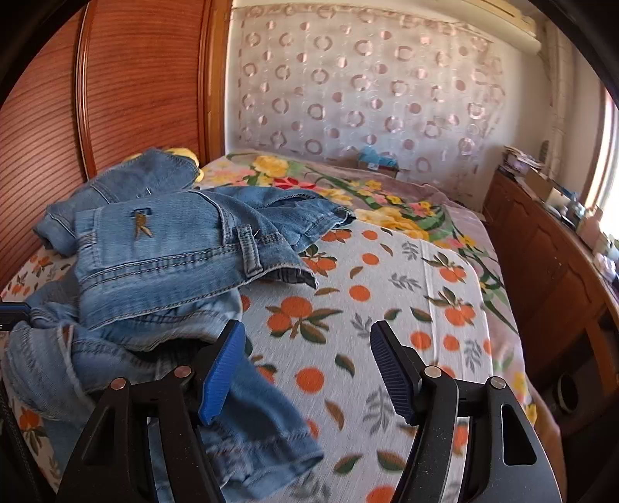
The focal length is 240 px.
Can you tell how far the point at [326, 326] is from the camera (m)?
Close to 0.189 m.
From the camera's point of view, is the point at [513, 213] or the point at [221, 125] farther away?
The point at [221, 125] is the farther one.
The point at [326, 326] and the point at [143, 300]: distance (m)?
Straight line: 0.137 m.
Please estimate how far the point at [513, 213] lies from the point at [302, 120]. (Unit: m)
Approximately 1.775 m.
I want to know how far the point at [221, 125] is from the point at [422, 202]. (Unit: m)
~1.842 m
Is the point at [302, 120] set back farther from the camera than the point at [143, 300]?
yes
